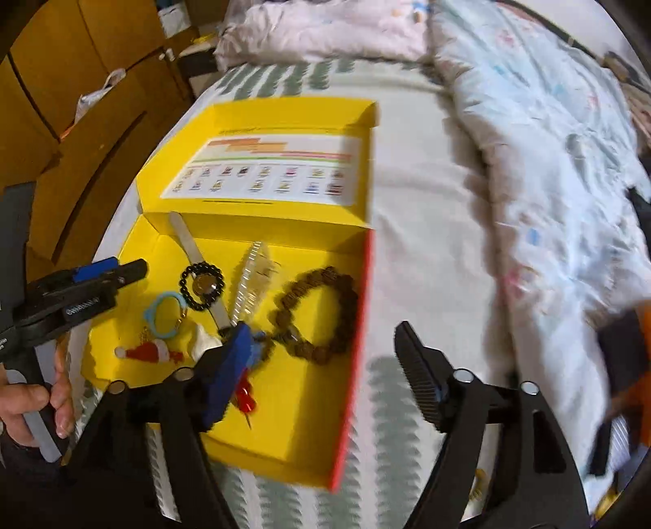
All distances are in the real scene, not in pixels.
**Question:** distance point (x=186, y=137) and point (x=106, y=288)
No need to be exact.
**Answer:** 33cm

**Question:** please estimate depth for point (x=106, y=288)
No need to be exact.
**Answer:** 13cm

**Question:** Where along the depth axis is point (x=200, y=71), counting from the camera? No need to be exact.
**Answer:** 102cm

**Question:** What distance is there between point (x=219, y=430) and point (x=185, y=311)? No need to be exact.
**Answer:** 14cm

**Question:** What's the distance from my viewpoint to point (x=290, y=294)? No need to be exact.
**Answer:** 26cm

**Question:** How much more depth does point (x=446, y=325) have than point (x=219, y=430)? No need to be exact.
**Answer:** 5cm

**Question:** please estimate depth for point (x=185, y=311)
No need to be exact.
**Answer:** 27cm

